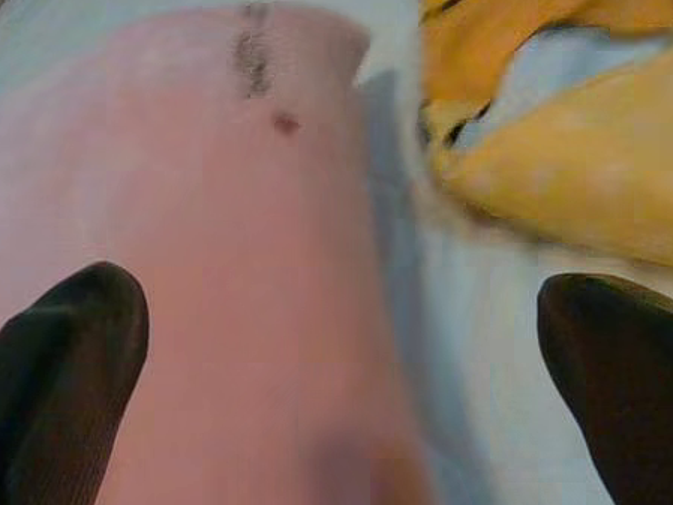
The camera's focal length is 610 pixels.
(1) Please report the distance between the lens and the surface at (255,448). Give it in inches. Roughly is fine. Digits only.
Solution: 6
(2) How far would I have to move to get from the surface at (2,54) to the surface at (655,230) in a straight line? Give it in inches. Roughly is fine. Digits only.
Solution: 36
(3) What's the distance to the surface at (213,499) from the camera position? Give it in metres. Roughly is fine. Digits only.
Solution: 0.15
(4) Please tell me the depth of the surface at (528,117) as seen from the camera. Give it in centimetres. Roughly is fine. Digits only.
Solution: 27
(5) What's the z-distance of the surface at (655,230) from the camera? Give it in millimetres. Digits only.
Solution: 229
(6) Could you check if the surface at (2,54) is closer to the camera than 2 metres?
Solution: Yes.
